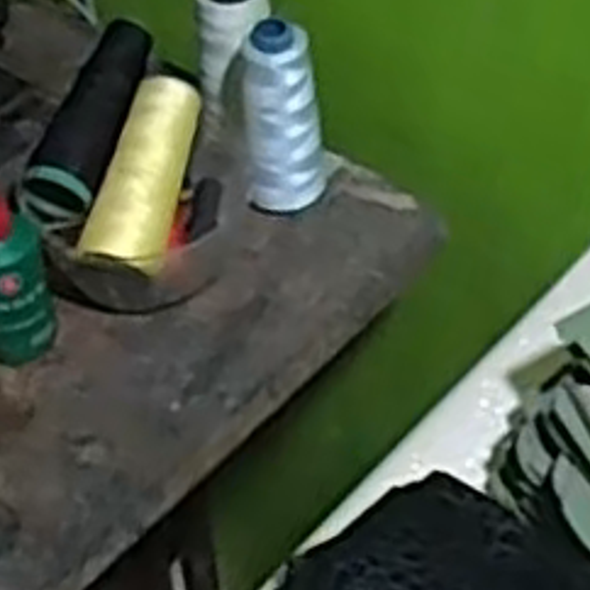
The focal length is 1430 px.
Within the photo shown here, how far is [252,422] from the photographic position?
28.58 inches

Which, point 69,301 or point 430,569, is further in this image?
point 69,301

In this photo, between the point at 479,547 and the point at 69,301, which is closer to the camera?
the point at 479,547

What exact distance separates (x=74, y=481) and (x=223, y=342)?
10.7 cm

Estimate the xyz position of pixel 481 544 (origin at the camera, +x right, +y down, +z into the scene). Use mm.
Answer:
(78, 105, 604)

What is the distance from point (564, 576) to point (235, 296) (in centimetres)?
24.4

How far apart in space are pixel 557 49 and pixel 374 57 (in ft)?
0.41

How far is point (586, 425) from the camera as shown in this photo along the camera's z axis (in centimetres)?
61.1

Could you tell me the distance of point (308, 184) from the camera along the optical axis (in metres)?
0.79

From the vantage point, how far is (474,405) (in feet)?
2.24

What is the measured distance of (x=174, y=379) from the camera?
2.391ft

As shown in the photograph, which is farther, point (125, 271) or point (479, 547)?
point (125, 271)

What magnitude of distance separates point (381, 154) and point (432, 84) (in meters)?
0.07

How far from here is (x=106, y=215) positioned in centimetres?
73.0

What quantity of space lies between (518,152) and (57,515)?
12.58 inches

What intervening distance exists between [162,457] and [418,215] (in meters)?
0.21

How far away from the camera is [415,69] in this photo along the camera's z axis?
809mm

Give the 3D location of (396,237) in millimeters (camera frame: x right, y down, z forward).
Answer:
(56, -32, 787)

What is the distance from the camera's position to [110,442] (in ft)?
2.32

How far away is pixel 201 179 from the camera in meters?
0.78

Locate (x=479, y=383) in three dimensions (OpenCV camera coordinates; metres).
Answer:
(0.088, 0.043, 0.689)
